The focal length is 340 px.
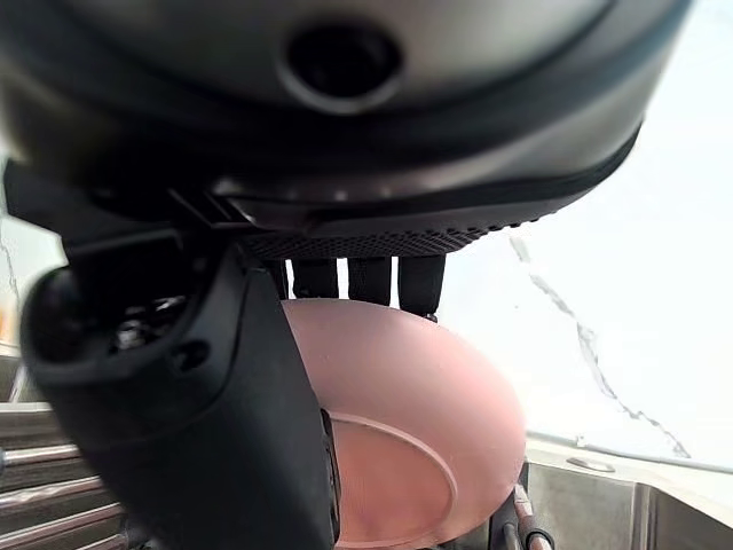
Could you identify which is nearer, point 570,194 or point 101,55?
point 101,55

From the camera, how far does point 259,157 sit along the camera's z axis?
5.1 cm

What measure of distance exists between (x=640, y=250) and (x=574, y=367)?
0.484 ft

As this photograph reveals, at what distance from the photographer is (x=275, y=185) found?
0.06 meters

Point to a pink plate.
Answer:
(423,425)

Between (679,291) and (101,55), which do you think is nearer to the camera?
(101,55)

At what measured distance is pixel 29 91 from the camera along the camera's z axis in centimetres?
4.2

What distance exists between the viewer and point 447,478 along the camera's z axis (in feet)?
0.39

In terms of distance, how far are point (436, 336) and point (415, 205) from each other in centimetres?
6.0

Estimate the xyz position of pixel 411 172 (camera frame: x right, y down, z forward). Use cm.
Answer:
(0.8, -1.9, 5.7)

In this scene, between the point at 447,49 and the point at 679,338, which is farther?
the point at 679,338

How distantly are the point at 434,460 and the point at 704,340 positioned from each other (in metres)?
0.40

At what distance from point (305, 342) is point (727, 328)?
1.464 ft

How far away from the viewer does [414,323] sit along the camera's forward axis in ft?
0.37

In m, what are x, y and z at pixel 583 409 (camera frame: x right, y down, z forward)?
(0.239, 0.132, 0.379)

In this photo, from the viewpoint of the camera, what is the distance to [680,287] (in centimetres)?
36.1

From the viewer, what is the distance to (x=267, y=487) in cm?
6.0

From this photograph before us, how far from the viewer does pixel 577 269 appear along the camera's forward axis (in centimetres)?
40.1
